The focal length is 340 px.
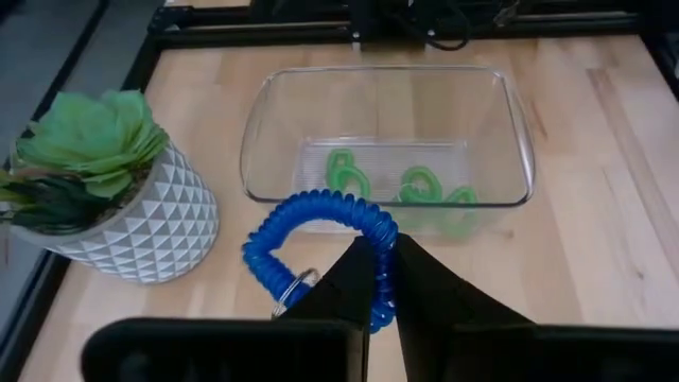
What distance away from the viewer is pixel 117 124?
259mm

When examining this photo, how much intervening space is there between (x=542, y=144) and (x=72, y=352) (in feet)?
1.792

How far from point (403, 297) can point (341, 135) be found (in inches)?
14.52

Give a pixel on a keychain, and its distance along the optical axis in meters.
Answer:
(319, 228), 0.368 meters

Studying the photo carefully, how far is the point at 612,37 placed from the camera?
492mm

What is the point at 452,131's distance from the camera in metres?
0.423

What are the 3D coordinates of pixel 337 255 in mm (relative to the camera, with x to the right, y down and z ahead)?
(-5, 62, 356)

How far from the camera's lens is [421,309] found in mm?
65

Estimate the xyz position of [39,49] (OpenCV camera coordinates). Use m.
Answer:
(-1.535, -0.739, 1.726)

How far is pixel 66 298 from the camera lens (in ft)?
1.149

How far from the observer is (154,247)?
0.966ft

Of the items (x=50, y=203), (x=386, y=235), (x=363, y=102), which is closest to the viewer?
(x=386, y=235)

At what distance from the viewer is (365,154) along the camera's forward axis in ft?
1.357

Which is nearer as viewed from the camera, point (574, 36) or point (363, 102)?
point (363, 102)

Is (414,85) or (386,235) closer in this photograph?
(386,235)

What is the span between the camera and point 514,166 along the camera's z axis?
0.985ft

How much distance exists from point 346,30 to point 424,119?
19.3 centimetres

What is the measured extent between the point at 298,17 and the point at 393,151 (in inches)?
10.91
